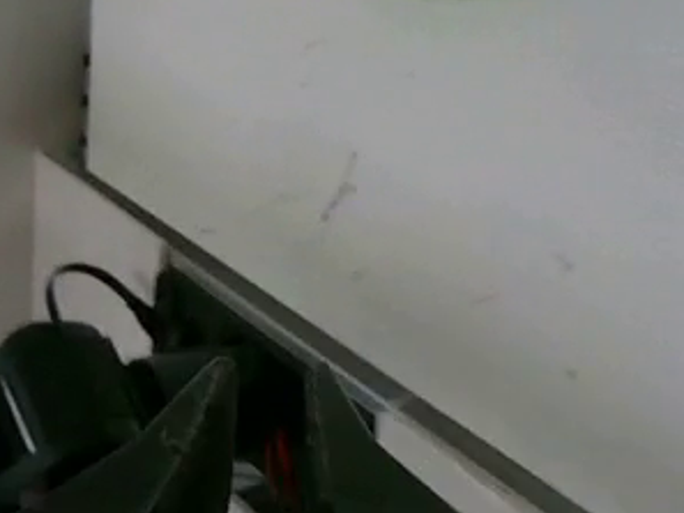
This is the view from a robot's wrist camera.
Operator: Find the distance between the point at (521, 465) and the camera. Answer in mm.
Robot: The depth is 348 mm.
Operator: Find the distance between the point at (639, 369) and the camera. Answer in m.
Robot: Somewhere near 0.304 m.
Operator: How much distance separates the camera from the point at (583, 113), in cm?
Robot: The depth is 30.9 cm.
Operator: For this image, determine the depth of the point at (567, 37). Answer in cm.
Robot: 31.0 cm or so.
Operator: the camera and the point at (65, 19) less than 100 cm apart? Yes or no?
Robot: Yes.
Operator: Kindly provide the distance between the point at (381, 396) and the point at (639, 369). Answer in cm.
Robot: About 12.6 cm, straight-line.
